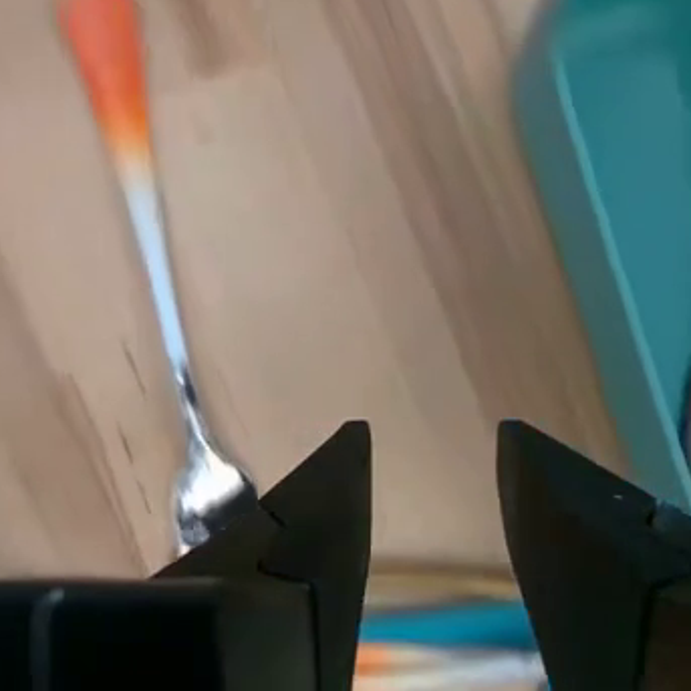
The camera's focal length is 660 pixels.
Prompt: Which side of the gripper, from the camera's view, would a correct description put the orange handle on, left or right?
Response: left

Prompt: Which way should the orange handle be pushed to move it toward the nearest side edge of the photo, left or right?
Response: left

